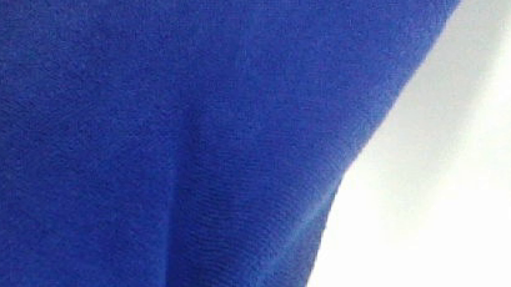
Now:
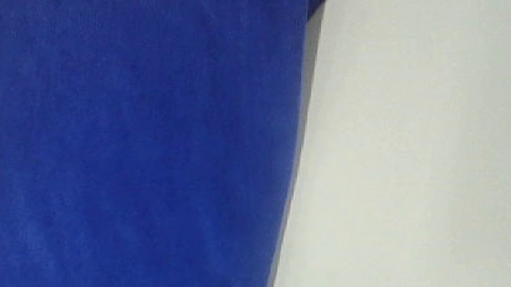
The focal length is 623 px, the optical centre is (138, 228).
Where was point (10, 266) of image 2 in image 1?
out of view
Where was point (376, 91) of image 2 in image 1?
out of view
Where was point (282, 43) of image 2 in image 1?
out of view
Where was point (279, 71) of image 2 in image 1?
out of view
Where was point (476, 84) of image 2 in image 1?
out of view
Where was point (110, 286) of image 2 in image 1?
out of view
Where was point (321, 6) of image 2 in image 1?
out of view
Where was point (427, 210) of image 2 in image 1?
out of view
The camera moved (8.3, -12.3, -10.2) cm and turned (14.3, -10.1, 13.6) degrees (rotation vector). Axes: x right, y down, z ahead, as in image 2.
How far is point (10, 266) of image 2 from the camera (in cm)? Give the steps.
Same point in image 1: out of view, so can't triangulate
Depth ≈ 41.5 cm
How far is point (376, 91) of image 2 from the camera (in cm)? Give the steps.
Same point in image 1: out of view, so can't triangulate
Depth ≈ 30.1 cm
